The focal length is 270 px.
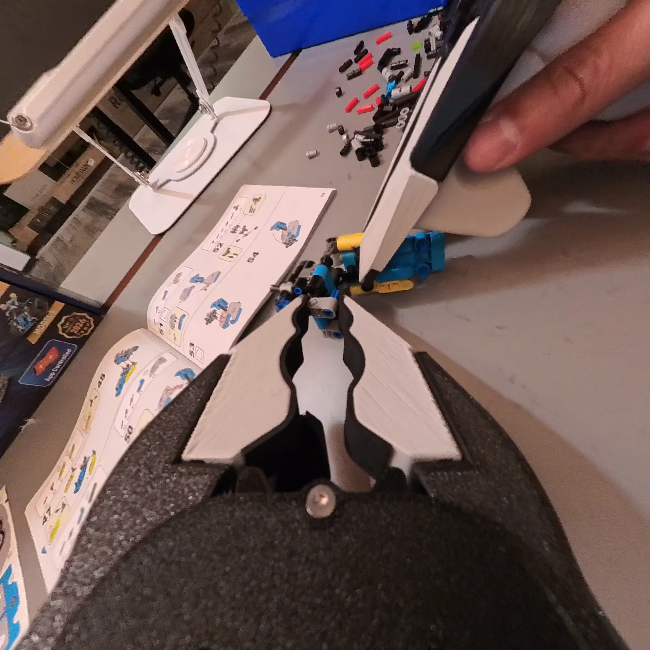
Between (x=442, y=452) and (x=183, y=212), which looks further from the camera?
(x=183, y=212)

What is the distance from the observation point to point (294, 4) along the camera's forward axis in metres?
0.327

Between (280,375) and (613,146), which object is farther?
(613,146)

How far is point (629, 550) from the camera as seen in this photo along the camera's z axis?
0.312 feet

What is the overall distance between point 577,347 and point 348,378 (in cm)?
11.0

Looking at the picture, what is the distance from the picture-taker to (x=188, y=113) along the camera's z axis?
199.8 centimetres

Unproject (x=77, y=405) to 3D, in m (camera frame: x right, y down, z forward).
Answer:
(-0.247, 0.080, 0.273)

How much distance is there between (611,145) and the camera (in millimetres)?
109

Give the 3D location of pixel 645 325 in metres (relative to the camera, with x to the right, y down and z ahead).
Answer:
(0.136, 0.000, 0.116)

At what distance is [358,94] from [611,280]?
278 millimetres

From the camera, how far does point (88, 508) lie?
0.204 meters

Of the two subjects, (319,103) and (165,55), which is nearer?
(319,103)

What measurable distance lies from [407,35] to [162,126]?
5.980 ft

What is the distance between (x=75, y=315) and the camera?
0.297 metres

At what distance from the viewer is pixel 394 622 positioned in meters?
0.038

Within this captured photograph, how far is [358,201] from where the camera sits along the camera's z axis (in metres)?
0.217

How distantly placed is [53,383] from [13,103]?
26.4cm

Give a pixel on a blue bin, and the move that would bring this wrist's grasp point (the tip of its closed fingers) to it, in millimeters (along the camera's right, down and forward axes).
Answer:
(334,21), offset (11, -347, 171)
